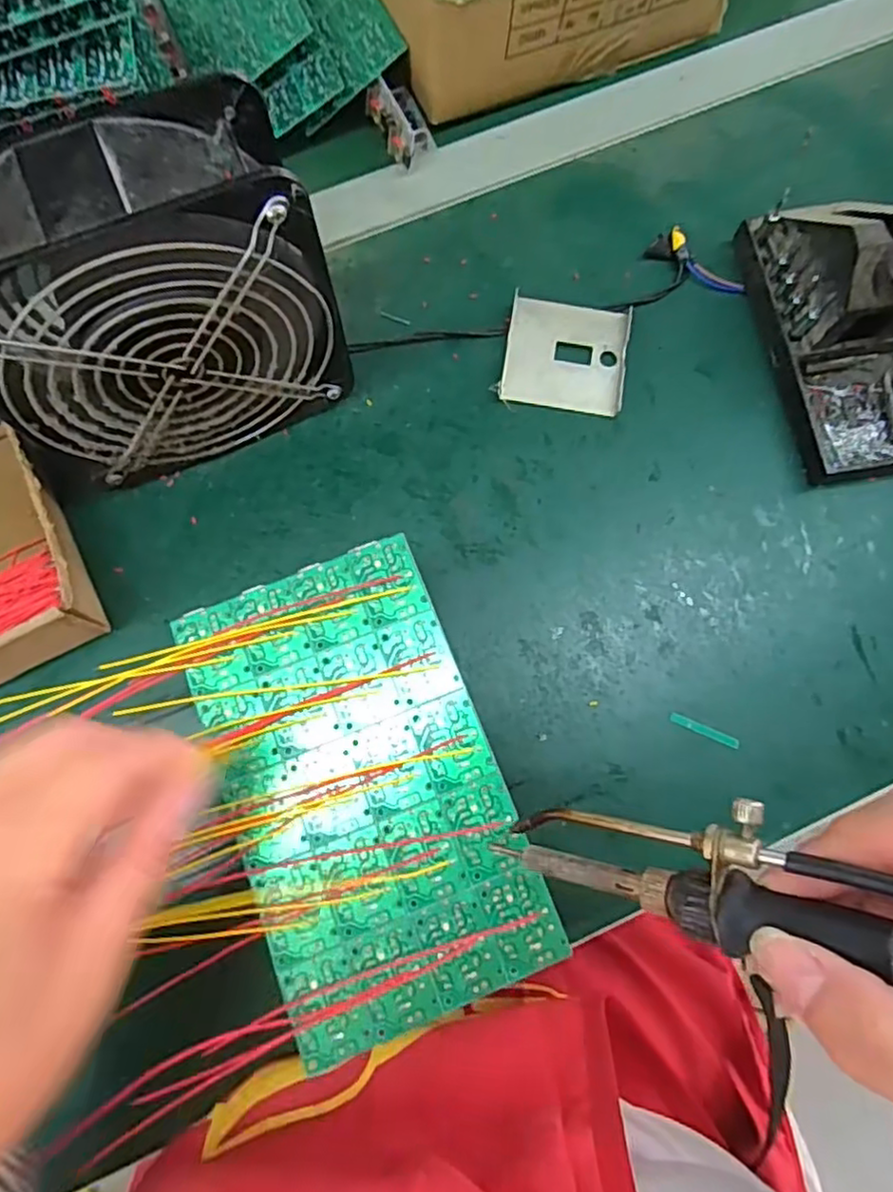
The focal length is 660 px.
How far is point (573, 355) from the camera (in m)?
0.366
